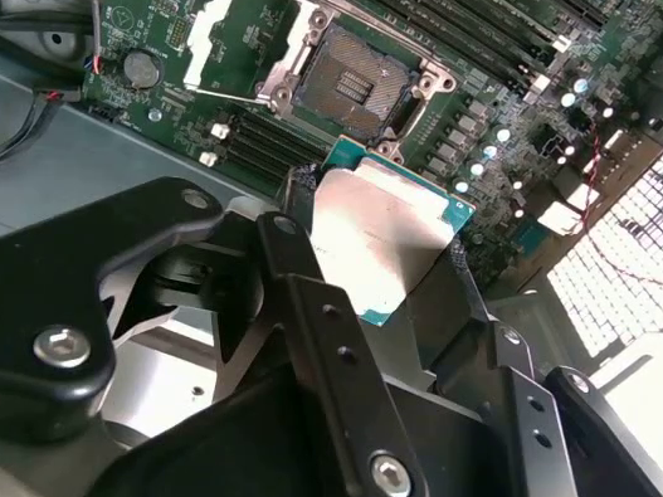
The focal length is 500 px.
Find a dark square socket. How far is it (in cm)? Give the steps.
Position in the image: (355, 82)
Endpoints: (312, 61), (394, 109)
Apparent span = √((394 − 312)² + (109 − 61)²) = 95 px
Physical span ≈ 5.6 cm
Distance = focal length × physical span / apparent span = 500 × 5.6 / 95 = 29.5 cm
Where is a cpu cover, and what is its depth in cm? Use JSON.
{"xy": [249, 38], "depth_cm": 28.0}
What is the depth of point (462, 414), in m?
0.092
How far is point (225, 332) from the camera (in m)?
0.109
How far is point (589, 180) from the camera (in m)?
0.300
